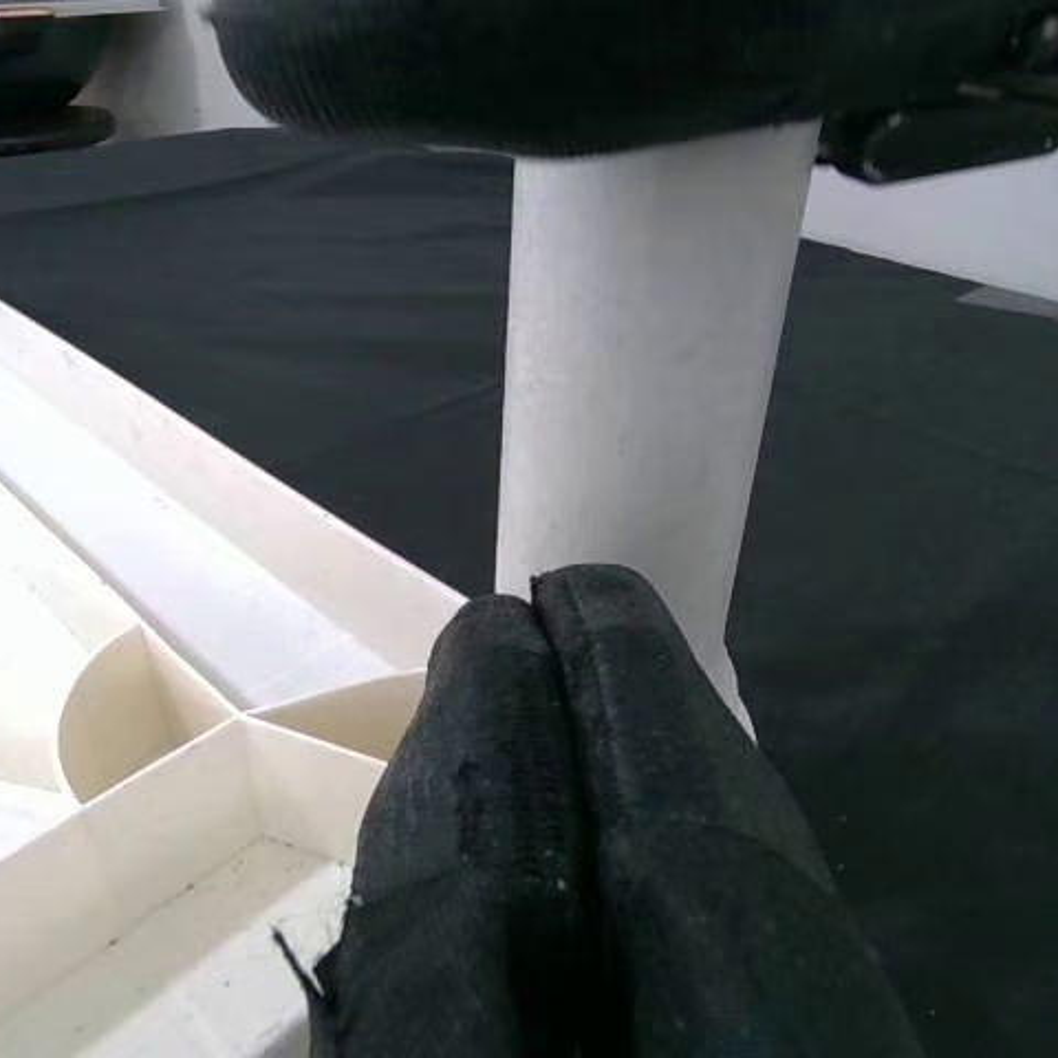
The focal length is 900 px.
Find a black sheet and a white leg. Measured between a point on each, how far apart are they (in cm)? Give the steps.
Black sheet: at (957, 616), depth ≈ 23.1 cm
White leg: at (655, 254), depth ≈ 9.2 cm
Gap in the image plane ≈ 11.8 cm
Depth gap = 23.1 − 9.2 = 13.9 cm
Straight-line distance = √(gap in the image plane² + depth gap²) = √(11.8² + 13.9²) = 18.2 cm
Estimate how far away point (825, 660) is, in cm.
21.5
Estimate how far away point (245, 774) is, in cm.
14.8
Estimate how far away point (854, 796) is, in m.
0.180
